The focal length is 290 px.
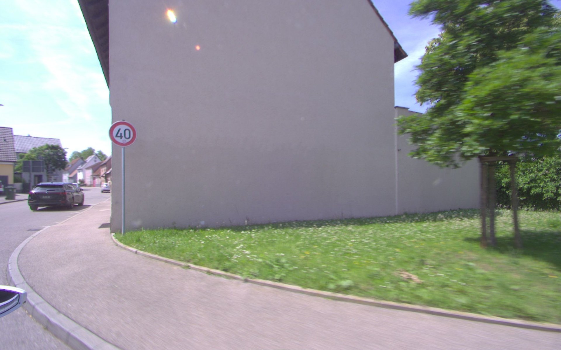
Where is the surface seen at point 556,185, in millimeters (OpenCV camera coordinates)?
(13020, 251, 13565)

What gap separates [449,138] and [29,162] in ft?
161

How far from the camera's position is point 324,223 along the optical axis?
29.5 ft

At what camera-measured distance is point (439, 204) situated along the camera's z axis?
13.2 m

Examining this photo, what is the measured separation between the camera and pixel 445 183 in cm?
1354

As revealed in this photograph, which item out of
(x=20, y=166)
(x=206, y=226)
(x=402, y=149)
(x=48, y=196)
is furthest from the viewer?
(x=20, y=166)

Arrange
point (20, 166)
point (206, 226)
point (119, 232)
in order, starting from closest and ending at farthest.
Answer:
point (119, 232)
point (206, 226)
point (20, 166)

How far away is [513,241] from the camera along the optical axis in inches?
227

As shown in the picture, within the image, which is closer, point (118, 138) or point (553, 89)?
point (553, 89)

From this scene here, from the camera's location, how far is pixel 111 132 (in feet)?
22.4

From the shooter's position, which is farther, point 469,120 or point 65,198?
point 65,198

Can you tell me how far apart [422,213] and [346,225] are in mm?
5812

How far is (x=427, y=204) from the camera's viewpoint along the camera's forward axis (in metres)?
12.6

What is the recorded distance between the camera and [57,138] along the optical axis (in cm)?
5940

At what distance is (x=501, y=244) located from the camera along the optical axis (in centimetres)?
564

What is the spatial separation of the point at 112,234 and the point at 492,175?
8.42 metres

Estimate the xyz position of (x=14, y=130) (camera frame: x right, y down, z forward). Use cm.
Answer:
(-3653, -662, 3931)

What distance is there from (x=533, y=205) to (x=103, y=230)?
18688 millimetres

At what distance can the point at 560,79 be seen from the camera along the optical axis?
3.31 m

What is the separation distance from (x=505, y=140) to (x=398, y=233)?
9.65ft

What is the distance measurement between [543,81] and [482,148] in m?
1.15

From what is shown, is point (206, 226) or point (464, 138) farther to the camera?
point (206, 226)

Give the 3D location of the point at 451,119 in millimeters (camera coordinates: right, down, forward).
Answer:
(2817, -968, 4730)
